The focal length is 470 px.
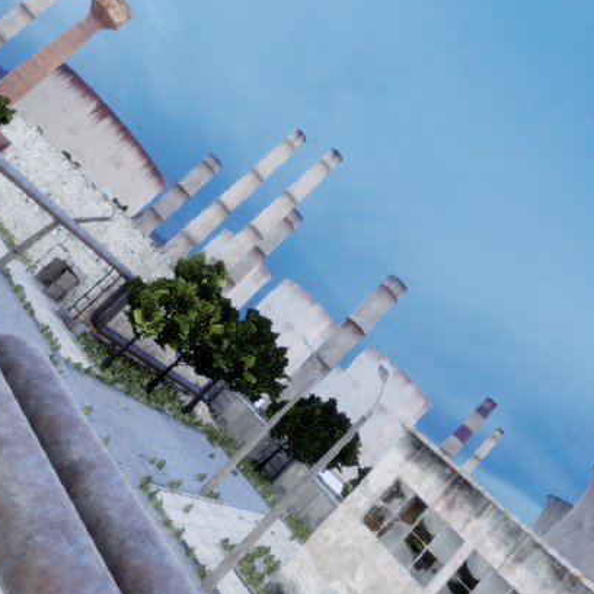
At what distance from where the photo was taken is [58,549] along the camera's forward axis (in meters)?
3.03

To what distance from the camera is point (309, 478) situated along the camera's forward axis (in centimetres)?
1726

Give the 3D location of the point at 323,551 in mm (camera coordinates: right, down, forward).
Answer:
(1196, 11231, 19878)

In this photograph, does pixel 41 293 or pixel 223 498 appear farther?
pixel 41 293

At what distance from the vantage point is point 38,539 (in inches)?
120

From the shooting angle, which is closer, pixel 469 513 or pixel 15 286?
pixel 469 513

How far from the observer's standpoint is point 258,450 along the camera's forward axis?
144 ft

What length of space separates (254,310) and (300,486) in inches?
910

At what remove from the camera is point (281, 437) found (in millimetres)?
46796

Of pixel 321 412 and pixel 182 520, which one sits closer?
pixel 182 520

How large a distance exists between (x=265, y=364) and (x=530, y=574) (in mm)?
24038

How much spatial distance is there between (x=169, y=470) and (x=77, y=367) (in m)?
7.50

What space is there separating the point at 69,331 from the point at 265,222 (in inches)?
1258

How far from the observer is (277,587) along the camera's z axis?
776 inches

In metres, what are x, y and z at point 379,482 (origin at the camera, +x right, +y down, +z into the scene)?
(3.74, 8.47, 20.61)

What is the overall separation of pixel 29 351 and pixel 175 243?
56598mm

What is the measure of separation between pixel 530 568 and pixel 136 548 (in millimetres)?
19166

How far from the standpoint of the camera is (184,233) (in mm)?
60618

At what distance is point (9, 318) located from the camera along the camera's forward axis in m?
23.5

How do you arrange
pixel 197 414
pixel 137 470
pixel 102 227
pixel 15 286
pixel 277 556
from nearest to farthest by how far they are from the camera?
pixel 137 470 → pixel 277 556 → pixel 15 286 → pixel 102 227 → pixel 197 414

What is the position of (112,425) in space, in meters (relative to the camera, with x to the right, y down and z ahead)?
(-8.99, 6.38, 22.65)

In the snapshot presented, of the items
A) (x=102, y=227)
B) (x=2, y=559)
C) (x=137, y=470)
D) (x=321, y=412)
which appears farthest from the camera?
(x=321, y=412)

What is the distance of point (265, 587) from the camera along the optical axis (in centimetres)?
1966
